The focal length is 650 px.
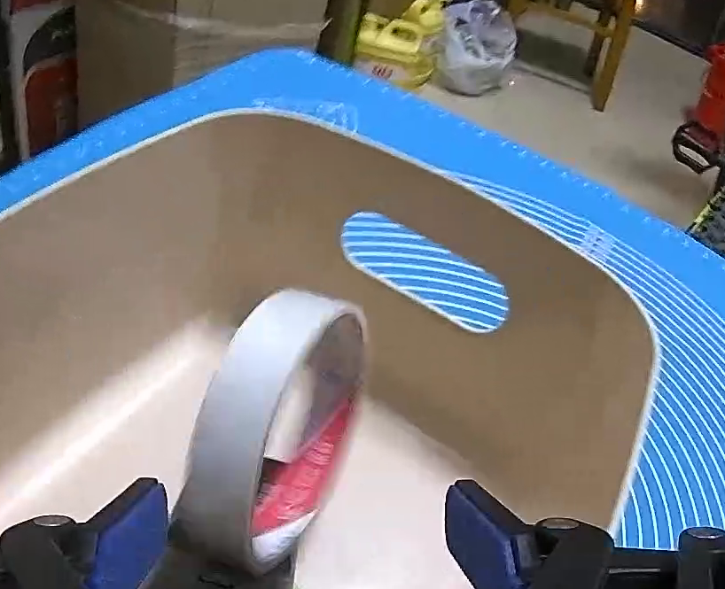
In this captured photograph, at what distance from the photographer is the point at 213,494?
0.174 meters

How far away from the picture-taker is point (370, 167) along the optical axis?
27.7 centimetres

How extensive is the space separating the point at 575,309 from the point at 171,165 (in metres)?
0.171

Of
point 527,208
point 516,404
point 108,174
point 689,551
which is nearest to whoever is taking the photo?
point 689,551

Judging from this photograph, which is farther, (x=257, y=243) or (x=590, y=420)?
(x=257, y=243)

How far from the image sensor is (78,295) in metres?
0.245

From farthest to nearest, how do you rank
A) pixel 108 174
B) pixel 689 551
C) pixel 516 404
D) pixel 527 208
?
pixel 527 208 > pixel 516 404 > pixel 108 174 > pixel 689 551

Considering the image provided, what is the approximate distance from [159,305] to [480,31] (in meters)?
1.606

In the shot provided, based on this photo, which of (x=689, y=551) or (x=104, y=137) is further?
(x=104, y=137)

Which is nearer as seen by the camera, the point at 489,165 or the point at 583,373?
the point at 583,373

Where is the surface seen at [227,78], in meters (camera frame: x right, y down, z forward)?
(-0.116, -0.191, 0.553)

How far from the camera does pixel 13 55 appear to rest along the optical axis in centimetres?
96.2

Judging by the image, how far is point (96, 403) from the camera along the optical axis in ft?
0.917

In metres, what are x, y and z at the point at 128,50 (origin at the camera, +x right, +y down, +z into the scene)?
(-0.366, -0.397, 0.962)

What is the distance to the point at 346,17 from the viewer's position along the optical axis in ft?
4.199

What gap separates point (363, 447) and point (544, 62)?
6.781ft

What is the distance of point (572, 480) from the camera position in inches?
8.89

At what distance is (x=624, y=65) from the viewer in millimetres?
2287

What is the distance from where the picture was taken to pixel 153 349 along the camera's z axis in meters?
0.305

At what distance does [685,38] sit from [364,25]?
2.035 metres

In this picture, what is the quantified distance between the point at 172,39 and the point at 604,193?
2.207 feet

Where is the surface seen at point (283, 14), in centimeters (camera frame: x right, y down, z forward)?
(-13.0, -48.5, 106.8)

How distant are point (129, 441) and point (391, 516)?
12.1 cm
